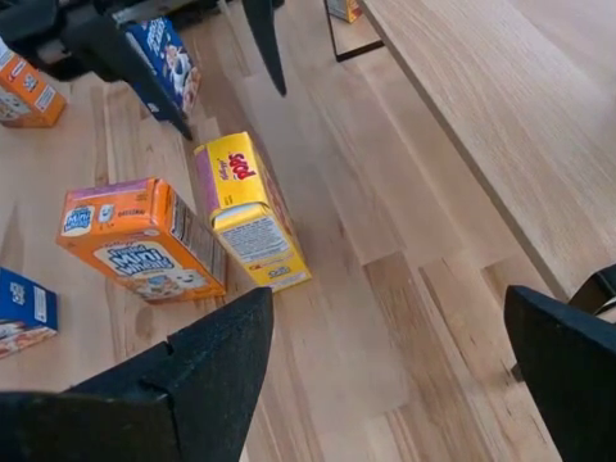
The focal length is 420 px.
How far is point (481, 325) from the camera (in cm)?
33.2
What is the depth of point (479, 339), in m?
0.326
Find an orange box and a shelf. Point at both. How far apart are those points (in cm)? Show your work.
Orange box: pixel (141, 238), depth: about 28.3 cm
Shelf: pixel (515, 128), depth: about 23.7 cm
Offset in the image plane: about 24.5 cm
Depth offset = 28.3 - 23.7 = 4.6 cm
Distance = sqrt(offset in the image plane^2 + depth offset^2) = sqrt(24.5^2 + 4.6^2) = 24.9 cm
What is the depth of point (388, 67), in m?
0.491
